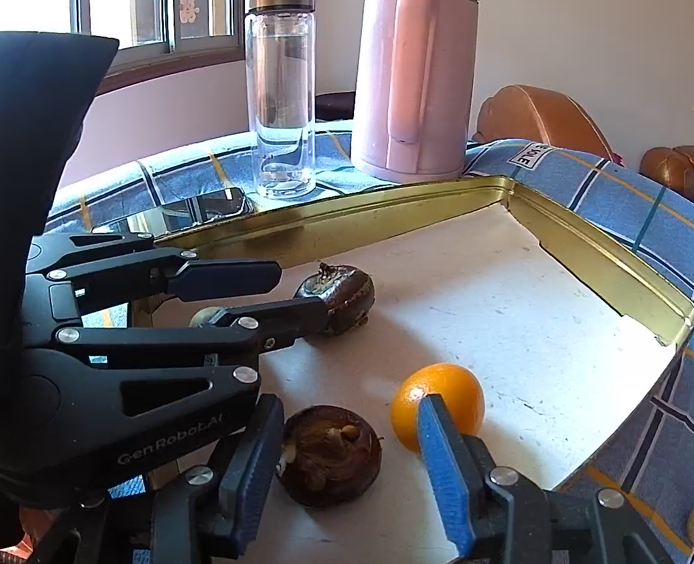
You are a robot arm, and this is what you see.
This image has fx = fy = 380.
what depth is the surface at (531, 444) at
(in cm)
14.3
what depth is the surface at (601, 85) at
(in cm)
175.4
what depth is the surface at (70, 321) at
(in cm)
9.3
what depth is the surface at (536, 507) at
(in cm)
6.1
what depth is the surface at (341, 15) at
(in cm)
196.2
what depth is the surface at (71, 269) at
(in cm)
11.6
